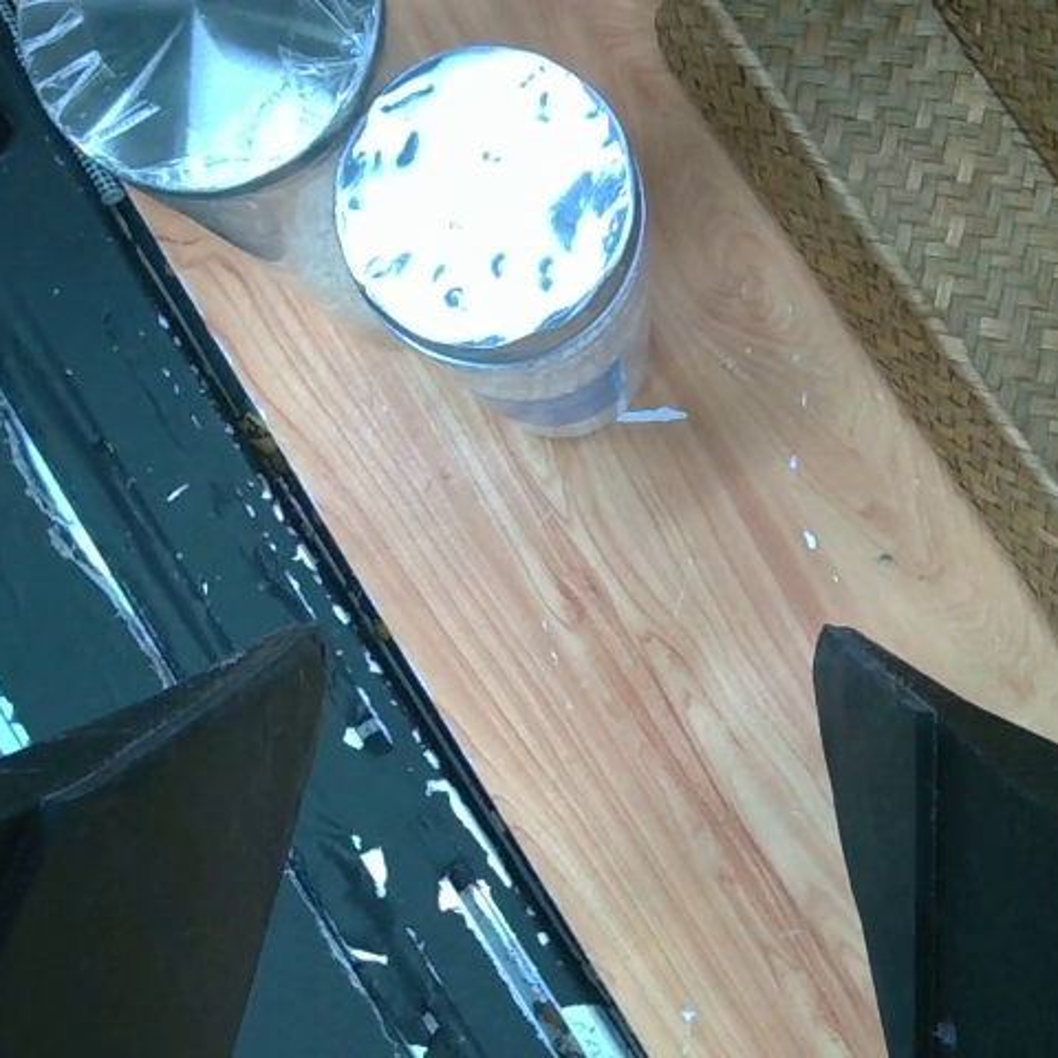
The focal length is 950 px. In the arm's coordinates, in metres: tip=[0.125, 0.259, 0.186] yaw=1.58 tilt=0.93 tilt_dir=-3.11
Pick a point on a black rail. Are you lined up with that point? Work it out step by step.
Black rail: at (9, 378)
Where the gripper would land, going straight down: (607, 616)
Gap right in the image ≈ -0.209 m
Gap up in the image ≈ 0.083 m
Image right, in the arm's axes = (cos(yaw), sin(yaw)) = (cos(1.58), sin(1.58)) = (-0.009, 1.000)
Image up, in the arm's axes = (-sin(yaw), cos(yaw)) = (-1.000, -0.009)
Move = gap right * image right + gap up * image up = -0.209 * (-0.009, 1.000) + 0.083 * (-1.000, -0.009) = (-0.081, -0.210) m
Target = tip + move = (0.125, 0.259) + (-0.081, -0.210) = (0.044, 0.049) m
Distance to move = sqrt((-0.081)^2 + (-0.210)^2) = 0.225 m
Lined up (within 0.02 m)? 0.225 >= 0.02, so no
